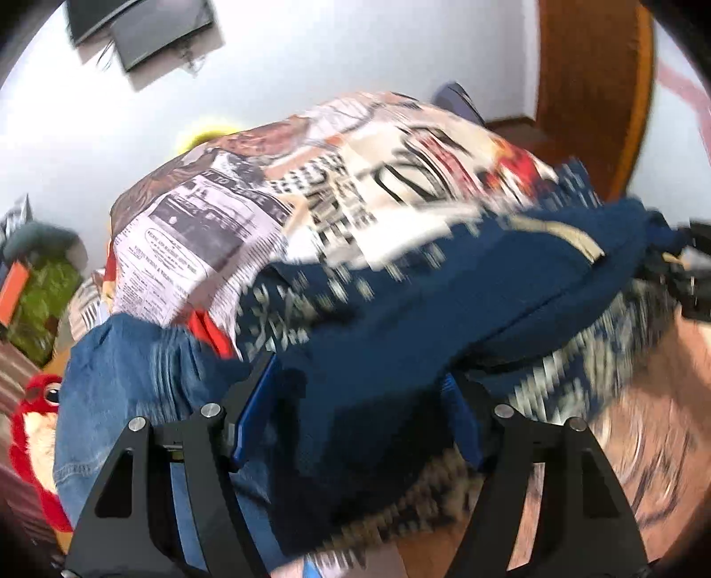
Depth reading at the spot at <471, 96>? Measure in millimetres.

1246

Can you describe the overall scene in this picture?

A dark two-fingered gripper reaches toward a heap of clothes and fabrics, including blue denim, a dark navy piece and a newspaper-style print. A second gripper at the right edge appears to be holding part of the navy fabric. Behind the heap are a pale wall and a brown door.

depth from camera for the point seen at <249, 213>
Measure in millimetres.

350

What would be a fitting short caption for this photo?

Robot gripper over a clothes pile

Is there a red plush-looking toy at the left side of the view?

Yes, there is

